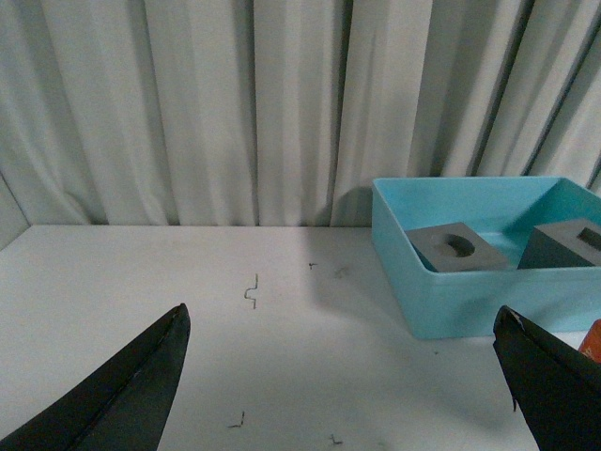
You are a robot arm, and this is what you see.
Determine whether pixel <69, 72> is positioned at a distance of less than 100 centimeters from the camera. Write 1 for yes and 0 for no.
1
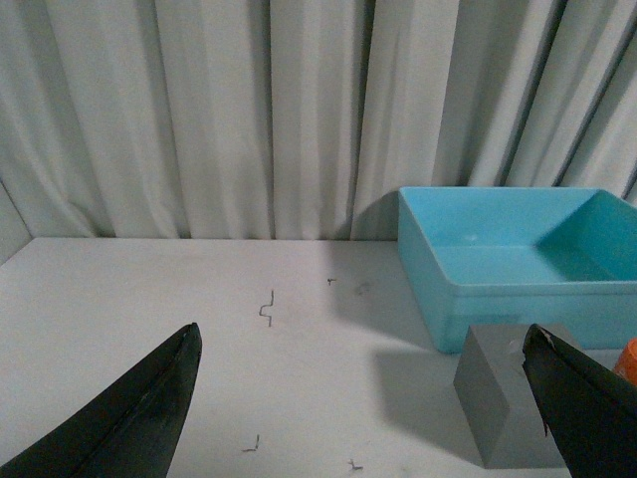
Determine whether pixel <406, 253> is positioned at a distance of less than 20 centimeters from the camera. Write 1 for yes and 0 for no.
0
